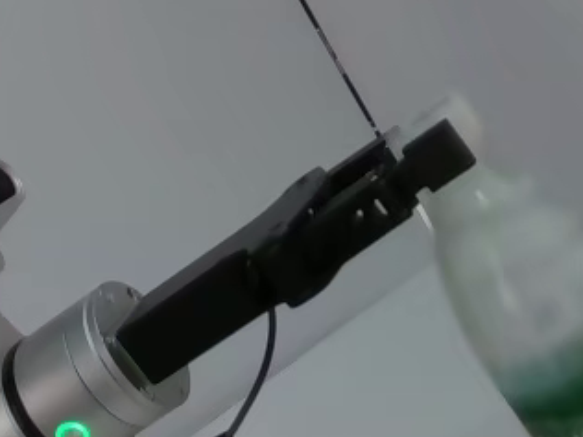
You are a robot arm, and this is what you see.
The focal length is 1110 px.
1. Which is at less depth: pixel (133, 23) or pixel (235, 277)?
Pixel (235, 277)
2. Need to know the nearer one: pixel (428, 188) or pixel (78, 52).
Pixel (428, 188)
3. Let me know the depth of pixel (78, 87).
Approx. 88.2 centimeters
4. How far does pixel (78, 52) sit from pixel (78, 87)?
Approx. 2.8 centimeters
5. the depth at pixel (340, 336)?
Approx. 93.2 centimeters
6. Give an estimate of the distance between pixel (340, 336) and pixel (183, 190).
Approx. 17.8 centimeters
